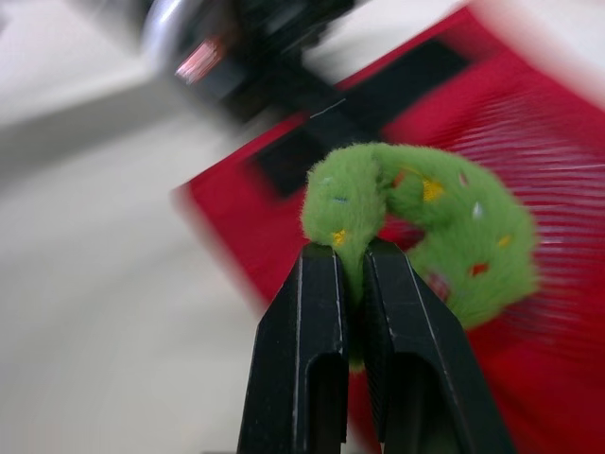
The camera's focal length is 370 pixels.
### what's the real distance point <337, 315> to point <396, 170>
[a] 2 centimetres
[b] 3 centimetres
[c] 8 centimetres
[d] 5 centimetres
d

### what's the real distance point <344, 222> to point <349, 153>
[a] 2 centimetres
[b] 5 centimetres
a

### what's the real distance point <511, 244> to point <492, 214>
1 centimetre

